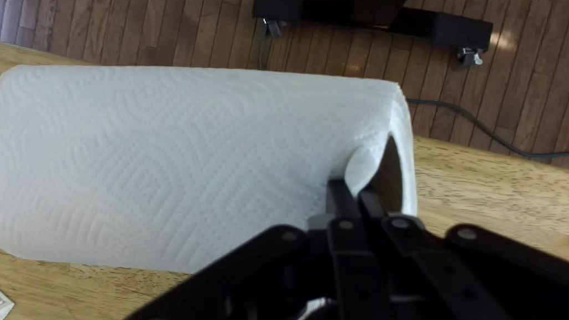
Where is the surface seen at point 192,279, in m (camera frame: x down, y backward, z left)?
(0.030, -0.101, 0.023)

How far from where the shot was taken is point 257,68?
4.434 ft

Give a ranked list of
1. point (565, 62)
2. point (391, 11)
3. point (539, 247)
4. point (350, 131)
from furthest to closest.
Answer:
1. point (565, 62)
2. point (391, 11)
3. point (539, 247)
4. point (350, 131)

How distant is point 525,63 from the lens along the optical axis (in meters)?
1.248

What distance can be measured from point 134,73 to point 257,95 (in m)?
0.060

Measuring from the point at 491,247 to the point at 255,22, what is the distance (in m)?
1.328

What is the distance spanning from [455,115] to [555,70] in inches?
12.28

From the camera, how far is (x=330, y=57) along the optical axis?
1.318 meters

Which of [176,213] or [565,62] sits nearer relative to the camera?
[176,213]

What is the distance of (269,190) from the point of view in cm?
16.2

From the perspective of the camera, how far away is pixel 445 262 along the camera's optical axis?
3.99 inches

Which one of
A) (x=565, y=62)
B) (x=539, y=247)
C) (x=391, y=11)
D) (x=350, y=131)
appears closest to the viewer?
(x=350, y=131)

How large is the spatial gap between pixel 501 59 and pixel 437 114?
24.7 cm

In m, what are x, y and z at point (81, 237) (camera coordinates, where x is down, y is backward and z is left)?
(0.034, -0.176, 0.089)

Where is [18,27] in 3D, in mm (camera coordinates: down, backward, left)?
(-480, -1450, 961)

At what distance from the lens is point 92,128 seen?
174mm

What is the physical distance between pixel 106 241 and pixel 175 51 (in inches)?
51.61

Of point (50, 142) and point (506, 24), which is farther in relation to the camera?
point (506, 24)

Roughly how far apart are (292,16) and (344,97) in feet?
3.539

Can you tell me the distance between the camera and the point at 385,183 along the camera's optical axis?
0.179 meters

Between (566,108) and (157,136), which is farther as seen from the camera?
(566,108)

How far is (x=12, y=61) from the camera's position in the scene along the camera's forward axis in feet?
1.121

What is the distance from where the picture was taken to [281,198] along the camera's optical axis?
162 mm
